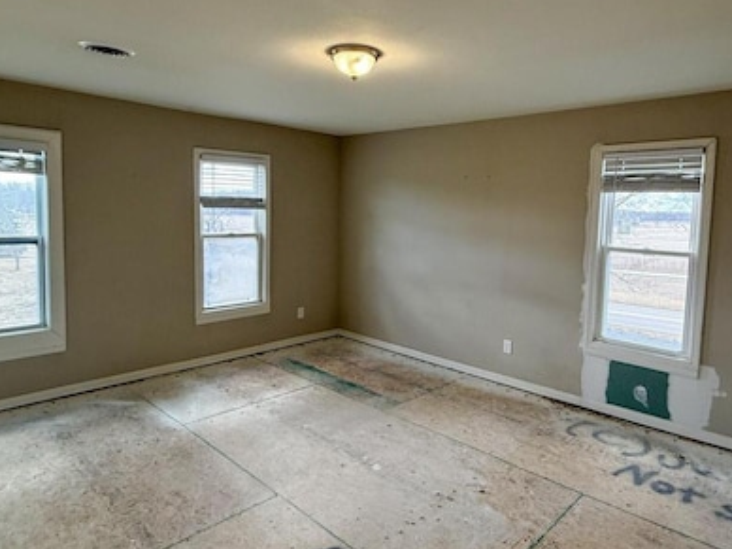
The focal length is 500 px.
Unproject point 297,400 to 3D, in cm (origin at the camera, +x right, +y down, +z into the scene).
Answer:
(-53, 101, 417)

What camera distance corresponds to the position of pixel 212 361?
16.8 ft

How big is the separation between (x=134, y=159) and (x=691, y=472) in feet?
15.7

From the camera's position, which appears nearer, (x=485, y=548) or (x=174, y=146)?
(x=485, y=548)

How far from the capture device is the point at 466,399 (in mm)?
4182

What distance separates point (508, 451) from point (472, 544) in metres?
0.98

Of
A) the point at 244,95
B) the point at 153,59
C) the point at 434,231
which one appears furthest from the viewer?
the point at 434,231

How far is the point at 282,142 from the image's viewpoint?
212 inches

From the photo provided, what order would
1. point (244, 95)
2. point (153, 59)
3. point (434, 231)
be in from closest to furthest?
point (153, 59)
point (244, 95)
point (434, 231)

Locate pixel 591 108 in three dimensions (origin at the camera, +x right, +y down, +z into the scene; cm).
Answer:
(180, -132, 371)

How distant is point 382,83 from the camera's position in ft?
11.1

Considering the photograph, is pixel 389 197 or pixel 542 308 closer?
pixel 542 308

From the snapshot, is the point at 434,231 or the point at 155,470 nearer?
the point at 155,470

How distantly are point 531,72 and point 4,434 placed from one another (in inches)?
164

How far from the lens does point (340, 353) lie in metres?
5.45

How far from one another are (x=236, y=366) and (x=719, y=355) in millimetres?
4100

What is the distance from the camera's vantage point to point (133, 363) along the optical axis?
15.2ft

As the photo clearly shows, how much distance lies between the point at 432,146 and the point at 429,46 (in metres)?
2.38

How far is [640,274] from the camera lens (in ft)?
11.8

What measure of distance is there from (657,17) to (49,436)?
4.30 m

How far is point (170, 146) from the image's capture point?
4.60 meters

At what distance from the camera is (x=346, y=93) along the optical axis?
3.73 meters

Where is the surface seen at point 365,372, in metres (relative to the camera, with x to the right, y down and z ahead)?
(0.02, 0.93, 4.84)
